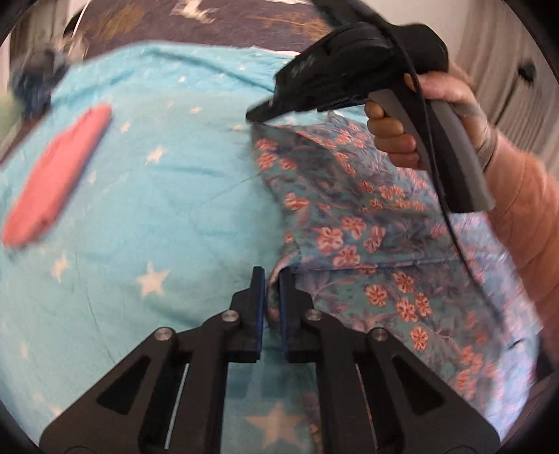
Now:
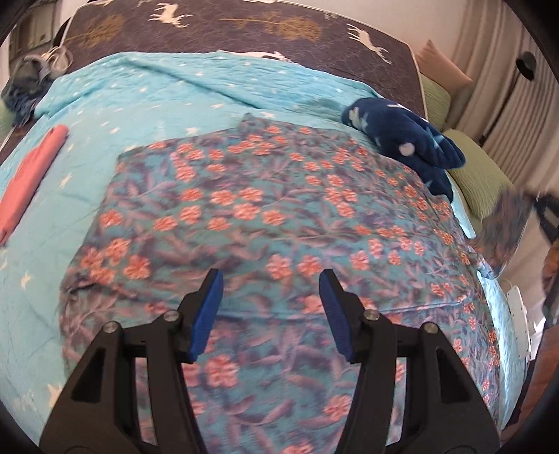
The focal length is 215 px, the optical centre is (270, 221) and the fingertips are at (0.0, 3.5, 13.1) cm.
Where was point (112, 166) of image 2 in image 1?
[228, 141]
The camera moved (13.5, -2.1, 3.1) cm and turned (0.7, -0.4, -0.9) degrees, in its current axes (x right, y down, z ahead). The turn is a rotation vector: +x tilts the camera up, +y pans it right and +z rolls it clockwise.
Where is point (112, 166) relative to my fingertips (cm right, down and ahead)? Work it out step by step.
Same point in image 1: (228, 141)
Lens distortion: too large to triangulate
Depth ≈ 19.5 cm
Right of the camera ≈ -18.5 cm
Down from the camera ≈ -6.5 cm
From the fingertips = (right, down, depth) - fingertips = (-18.5, -6.5, 19.5) - (0.0, 3.5, 13.1) = (-18.5, -10.0, 6.4) cm
Would the fingertips close on that exact spot? no
